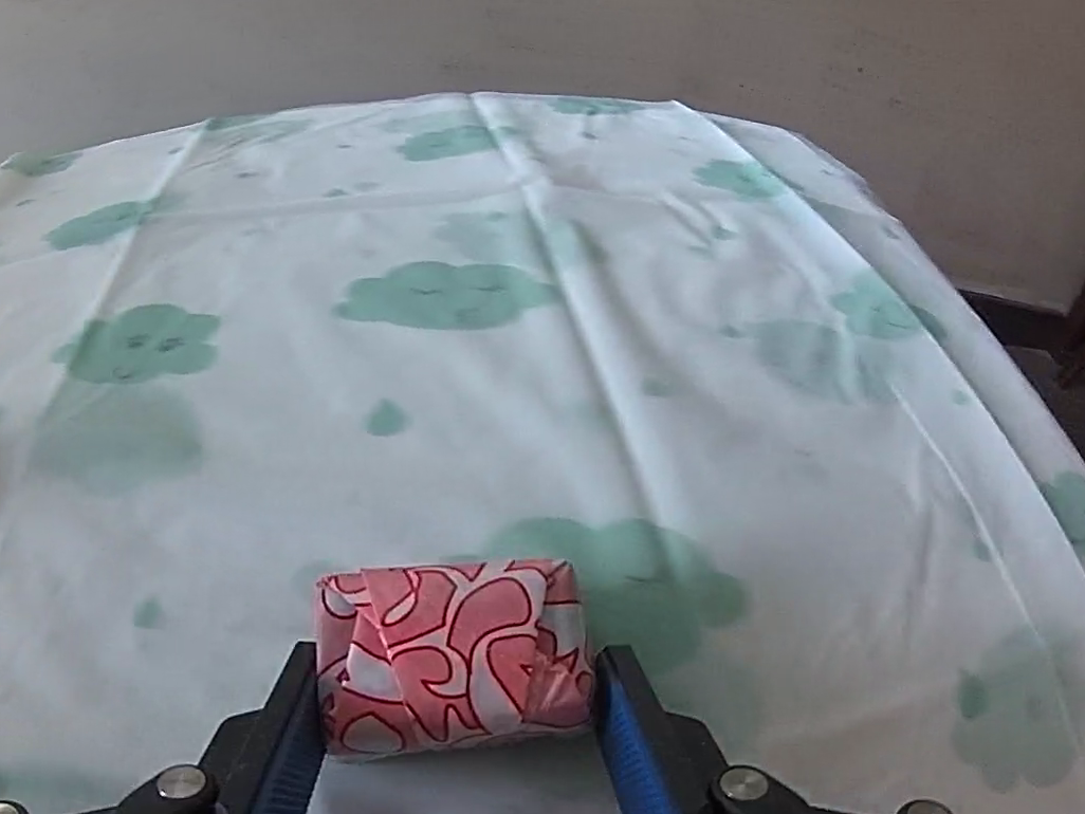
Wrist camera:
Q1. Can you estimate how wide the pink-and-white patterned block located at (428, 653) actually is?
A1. 3.1 centimetres

